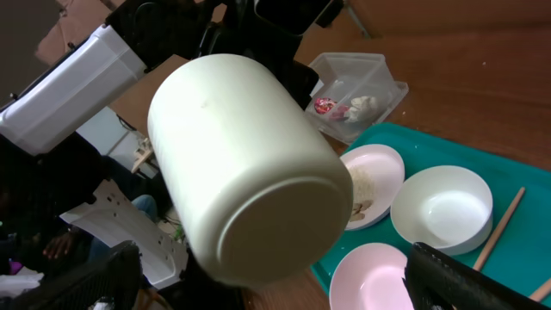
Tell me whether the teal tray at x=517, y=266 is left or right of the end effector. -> Right for the teal tray at x=517, y=266.
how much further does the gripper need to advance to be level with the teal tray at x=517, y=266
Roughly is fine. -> Roughly 15 cm.
